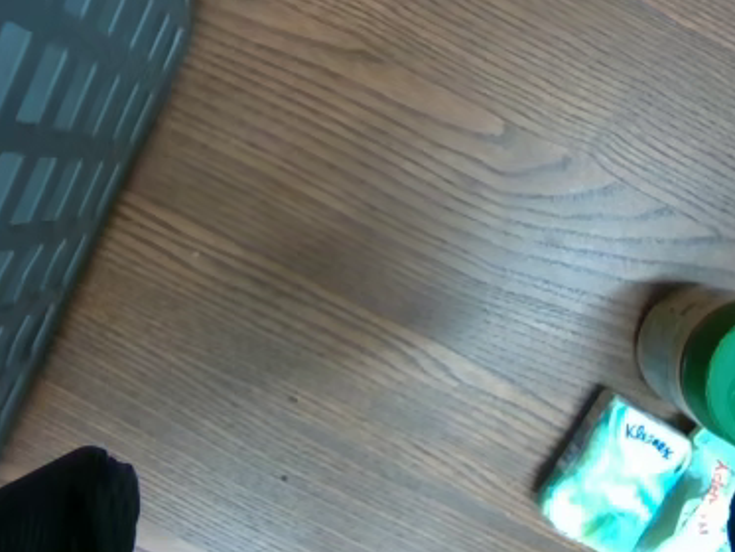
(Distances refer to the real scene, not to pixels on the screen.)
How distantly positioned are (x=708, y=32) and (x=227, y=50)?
0.835 ft

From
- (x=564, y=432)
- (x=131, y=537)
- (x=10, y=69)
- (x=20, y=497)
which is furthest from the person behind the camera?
(x=564, y=432)

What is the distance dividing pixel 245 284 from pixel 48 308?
92 mm

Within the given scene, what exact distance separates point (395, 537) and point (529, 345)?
13.0cm

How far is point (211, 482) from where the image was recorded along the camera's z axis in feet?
1.187

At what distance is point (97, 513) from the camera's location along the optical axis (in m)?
0.094

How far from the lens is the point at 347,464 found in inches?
13.99

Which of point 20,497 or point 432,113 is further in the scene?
point 432,113

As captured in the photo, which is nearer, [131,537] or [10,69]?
[131,537]

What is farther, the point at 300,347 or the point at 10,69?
the point at 300,347

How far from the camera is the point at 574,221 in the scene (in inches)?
13.17

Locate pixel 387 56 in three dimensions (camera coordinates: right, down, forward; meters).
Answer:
(0.011, -0.115, 0.334)

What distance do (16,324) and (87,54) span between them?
12.3cm

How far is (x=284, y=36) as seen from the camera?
1.106ft

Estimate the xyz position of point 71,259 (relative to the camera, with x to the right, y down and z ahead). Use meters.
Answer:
(-0.136, -0.008, 0.309)

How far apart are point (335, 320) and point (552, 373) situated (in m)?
0.121

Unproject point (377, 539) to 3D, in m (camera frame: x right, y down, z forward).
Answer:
(0.006, 0.146, 0.358)

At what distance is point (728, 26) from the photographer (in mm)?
320

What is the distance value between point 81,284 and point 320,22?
0.619 ft

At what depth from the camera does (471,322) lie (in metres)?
0.343

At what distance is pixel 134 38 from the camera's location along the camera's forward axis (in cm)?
25.2

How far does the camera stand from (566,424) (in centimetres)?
34.4

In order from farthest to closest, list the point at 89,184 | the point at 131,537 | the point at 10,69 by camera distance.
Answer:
the point at 89,184 → the point at 10,69 → the point at 131,537
